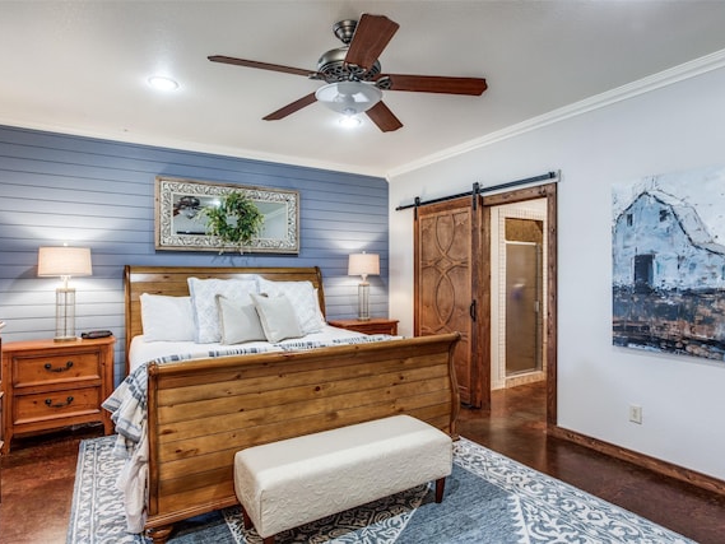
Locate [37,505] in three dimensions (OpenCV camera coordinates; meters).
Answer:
(-1.87, 1.34, 2.49)

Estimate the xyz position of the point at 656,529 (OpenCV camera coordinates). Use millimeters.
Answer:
(1495, 1308, 2220)

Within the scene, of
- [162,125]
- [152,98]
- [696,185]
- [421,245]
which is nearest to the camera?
[696,185]

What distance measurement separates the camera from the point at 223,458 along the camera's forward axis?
2.23 meters

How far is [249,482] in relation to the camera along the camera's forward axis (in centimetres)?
199

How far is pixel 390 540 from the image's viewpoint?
2136 millimetres

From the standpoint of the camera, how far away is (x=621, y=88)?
3.04 metres

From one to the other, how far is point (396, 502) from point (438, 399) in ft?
2.52

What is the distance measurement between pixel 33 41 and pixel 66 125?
1.50 meters

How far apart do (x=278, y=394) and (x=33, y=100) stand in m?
2.89

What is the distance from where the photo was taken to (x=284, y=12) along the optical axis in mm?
2150

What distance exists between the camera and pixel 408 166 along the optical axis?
5.17m

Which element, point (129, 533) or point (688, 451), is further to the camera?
point (688, 451)

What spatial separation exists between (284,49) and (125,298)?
2.69 metres

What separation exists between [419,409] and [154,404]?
5.45 feet

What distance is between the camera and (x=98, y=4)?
2085mm

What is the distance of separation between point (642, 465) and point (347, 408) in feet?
6.75

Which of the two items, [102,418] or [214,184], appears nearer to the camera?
[102,418]

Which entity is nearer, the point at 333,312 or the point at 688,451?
the point at 688,451

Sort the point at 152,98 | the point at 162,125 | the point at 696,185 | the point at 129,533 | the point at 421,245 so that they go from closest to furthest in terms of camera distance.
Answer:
the point at 129,533 < the point at 696,185 < the point at 152,98 < the point at 162,125 < the point at 421,245

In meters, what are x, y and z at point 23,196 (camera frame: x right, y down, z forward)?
(-2.83, -0.63, 3.61)

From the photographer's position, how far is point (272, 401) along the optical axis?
2369 millimetres

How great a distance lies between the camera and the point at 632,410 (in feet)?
9.92
